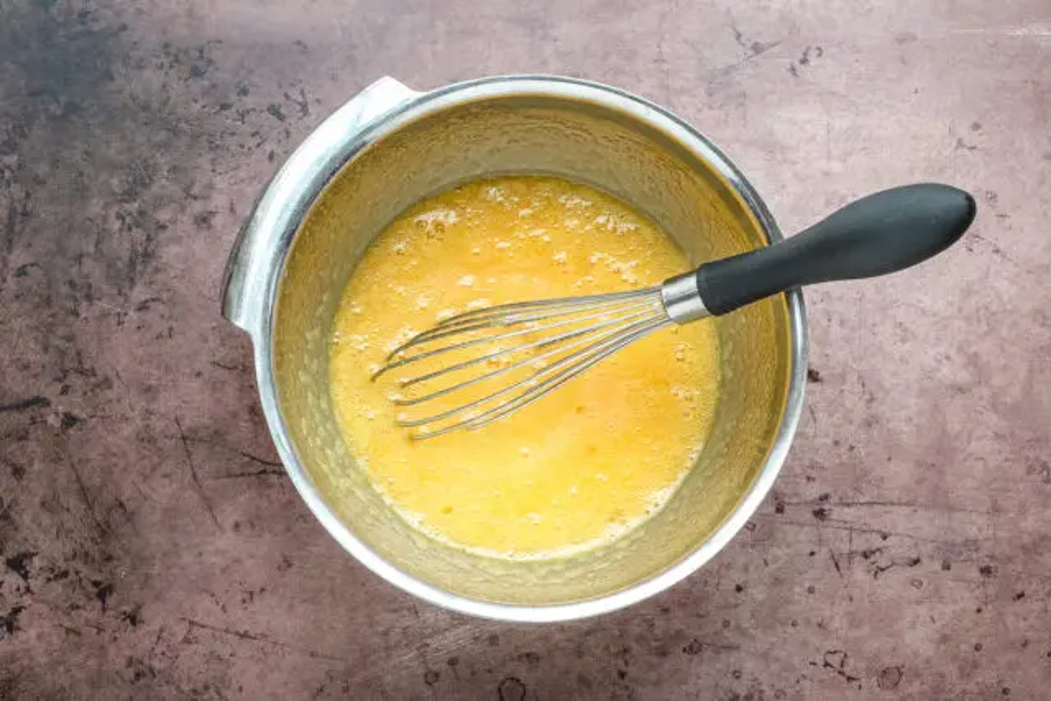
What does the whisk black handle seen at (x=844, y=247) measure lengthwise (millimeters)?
108 millimeters
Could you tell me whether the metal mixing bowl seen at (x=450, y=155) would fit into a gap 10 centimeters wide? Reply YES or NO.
NO
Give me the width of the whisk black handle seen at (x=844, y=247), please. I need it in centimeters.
2.5 centimeters
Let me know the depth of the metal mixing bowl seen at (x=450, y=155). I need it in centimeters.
68.1 centimeters
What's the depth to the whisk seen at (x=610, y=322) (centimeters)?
67.9 centimeters
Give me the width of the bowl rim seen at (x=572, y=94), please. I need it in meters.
0.224 meters
